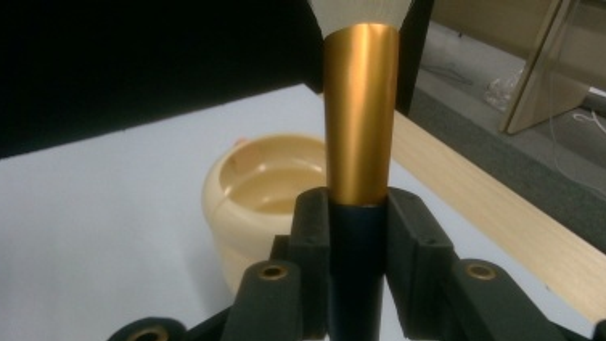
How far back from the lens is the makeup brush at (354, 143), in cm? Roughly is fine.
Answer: It's roughly 8 cm from the lens.
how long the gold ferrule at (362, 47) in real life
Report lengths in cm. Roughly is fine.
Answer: Estimated 4 cm.
